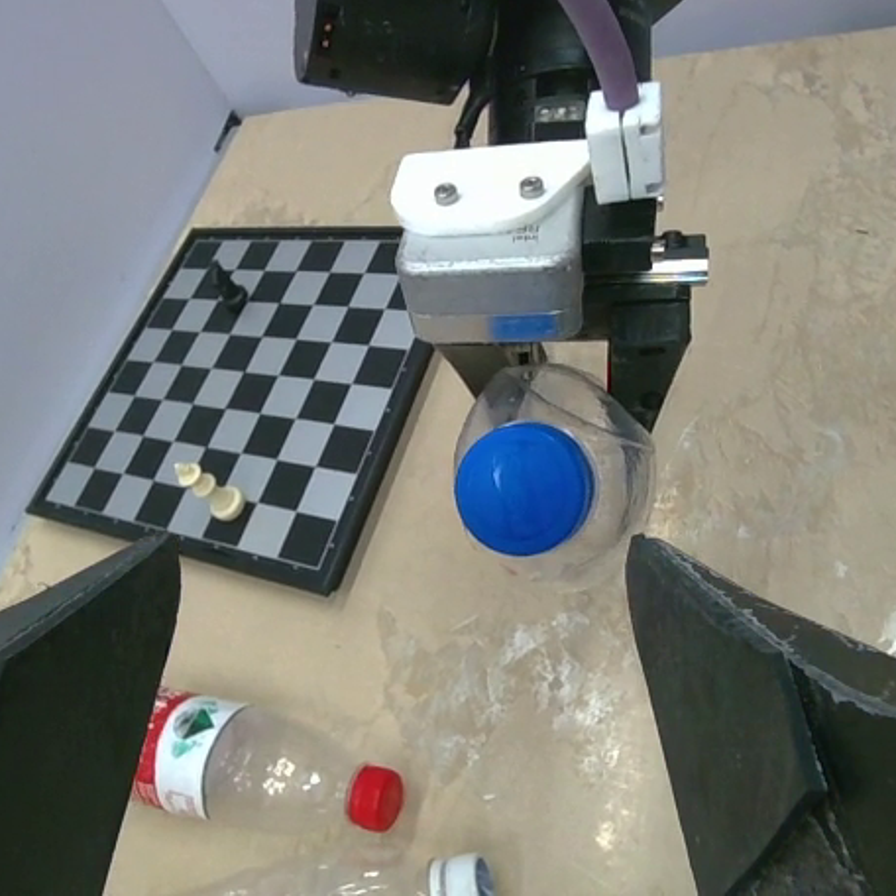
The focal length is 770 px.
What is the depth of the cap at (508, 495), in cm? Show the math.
Actual size ≈ 3.1 cm
Edge pixels: (461, 520), (584, 458)
Size in the image = √((584 - 461)² + (520 - 458)²) = 138 px
Distance from the camera = focal length · actual size / size in the image = 770 · 3.1 / 138 = 17.3 cm
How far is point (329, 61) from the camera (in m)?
0.238
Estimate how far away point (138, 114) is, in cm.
78.9
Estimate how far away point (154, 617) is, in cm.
13.4
